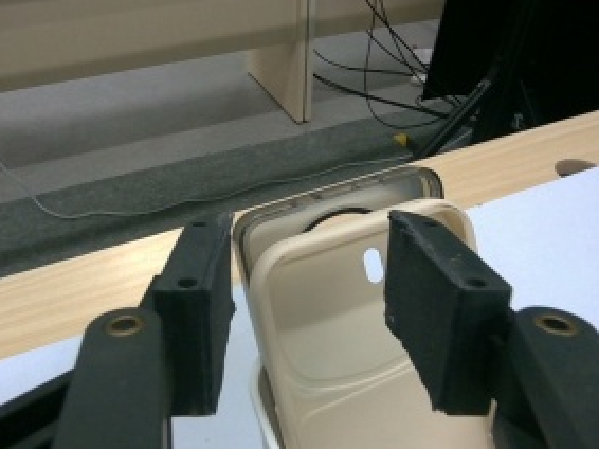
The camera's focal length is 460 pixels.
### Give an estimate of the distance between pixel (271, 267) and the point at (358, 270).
Close to 3.2 cm.

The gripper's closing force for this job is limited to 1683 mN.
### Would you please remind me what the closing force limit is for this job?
The closing force limit for this job is 1683 mN.

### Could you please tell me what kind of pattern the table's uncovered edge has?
A light wood grain

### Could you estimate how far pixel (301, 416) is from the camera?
Around 15.4 cm.

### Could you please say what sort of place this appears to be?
An indoor workspace or office

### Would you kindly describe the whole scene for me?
Two dark gripper fingers reach in from the sides around a cream-coloured, tray-like piece with an oval hole, which stands in front of another rounded rectangular piece with a dark rim. Behind them are a grey floor, some loose cables and a pale panel.

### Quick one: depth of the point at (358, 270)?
About 15.7 cm from the camera.

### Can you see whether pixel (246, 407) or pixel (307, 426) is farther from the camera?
It would be pixel (246, 407).

